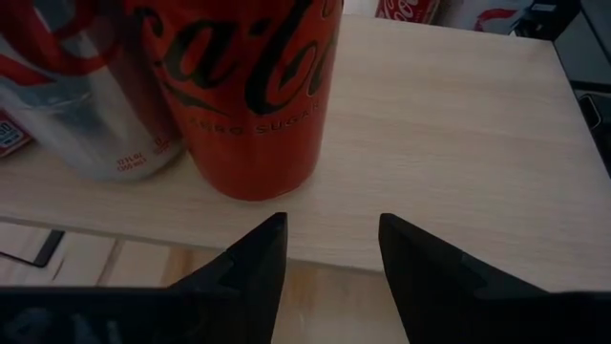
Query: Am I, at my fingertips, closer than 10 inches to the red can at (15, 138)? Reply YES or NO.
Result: YES.
